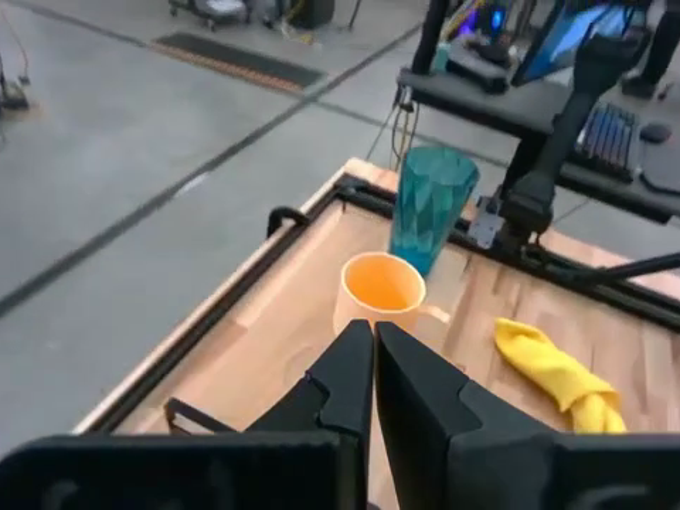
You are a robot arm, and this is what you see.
Question: How far does the camera sit from pixel x=642, y=54, in feet? Just the number.
Answer: 2.4

Question: Can you see whether pixel x=72, y=336 or pixel x=343, y=112 is farther from the camera?
Answer: pixel x=343, y=112

Question: How distant is pixel x=405, y=225 from pixel x=72, y=336, in feet? Just the number.
Answer: 4.9

Question: How far into the scene is pixel x=587, y=395, counting from the camera, in feet? Just the number.
Answer: 2.1

Question: From the camera, how far is pixel x=352, y=131, in feet? Just the number.
Answer: 10.5

Question: Tell me the distance between the camera and pixel x=41, y=57. [feet] Just the number.
Answer: 11.1

